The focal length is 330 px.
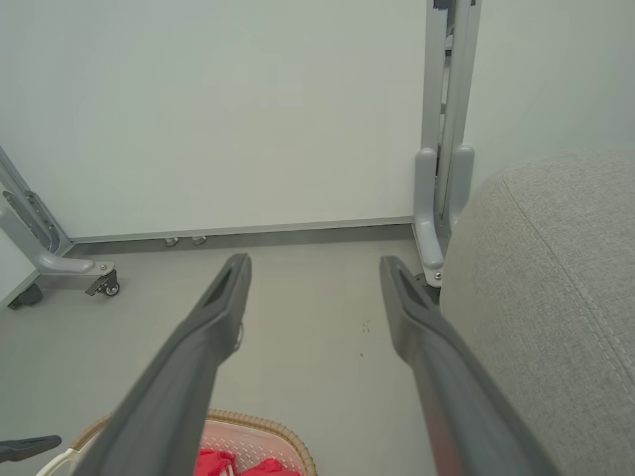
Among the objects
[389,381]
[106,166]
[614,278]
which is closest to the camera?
[614,278]

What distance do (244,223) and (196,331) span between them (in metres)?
0.727

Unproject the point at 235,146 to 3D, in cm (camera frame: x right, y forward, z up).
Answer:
(-17.1, 66.7, 19.1)

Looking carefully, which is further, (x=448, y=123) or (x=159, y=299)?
(x=159, y=299)

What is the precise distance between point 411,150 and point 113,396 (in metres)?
0.726

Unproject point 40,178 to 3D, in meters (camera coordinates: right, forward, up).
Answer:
(-0.686, 0.752, 0.148)

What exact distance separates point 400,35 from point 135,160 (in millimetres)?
594

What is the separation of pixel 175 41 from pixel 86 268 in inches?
21.95

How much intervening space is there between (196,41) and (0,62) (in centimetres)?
42.4

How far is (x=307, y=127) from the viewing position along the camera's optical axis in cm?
63.2

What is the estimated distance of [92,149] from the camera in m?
0.694

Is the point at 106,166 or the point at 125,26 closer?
the point at 125,26

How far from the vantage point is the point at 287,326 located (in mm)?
635

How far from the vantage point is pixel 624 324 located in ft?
0.639

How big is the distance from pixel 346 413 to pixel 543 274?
1.194ft

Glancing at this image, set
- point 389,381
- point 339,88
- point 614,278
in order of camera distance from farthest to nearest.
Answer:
point 339,88, point 389,381, point 614,278

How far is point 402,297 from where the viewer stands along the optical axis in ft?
0.298

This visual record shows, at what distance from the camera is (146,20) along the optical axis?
53.5 centimetres

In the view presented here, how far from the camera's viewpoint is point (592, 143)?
0.600 m

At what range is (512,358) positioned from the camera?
25.3 cm

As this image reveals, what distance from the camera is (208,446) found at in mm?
402

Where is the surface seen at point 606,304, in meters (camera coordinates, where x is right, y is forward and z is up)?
(0.183, 0.209, -0.042)

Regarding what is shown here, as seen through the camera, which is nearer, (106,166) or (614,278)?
(614,278)
